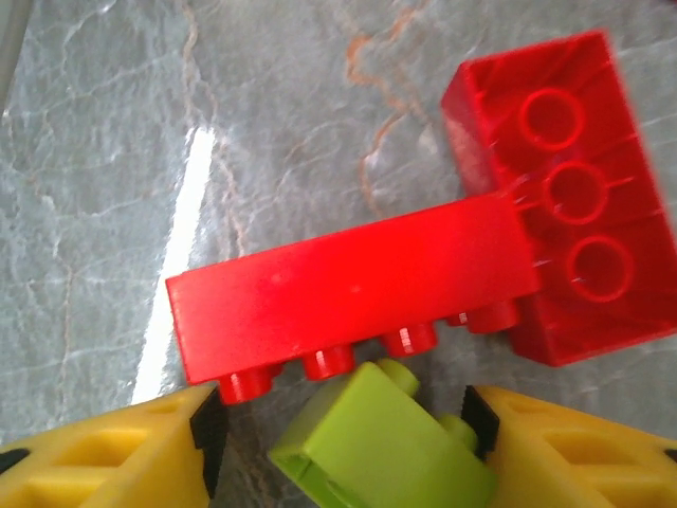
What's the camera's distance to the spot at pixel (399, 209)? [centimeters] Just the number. 10.5
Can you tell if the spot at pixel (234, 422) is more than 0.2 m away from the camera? No
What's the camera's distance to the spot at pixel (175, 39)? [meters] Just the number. 0.108
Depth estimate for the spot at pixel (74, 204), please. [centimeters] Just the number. 10.3
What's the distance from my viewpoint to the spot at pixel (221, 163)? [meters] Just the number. 0.105
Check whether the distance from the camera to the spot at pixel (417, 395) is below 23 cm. Yes
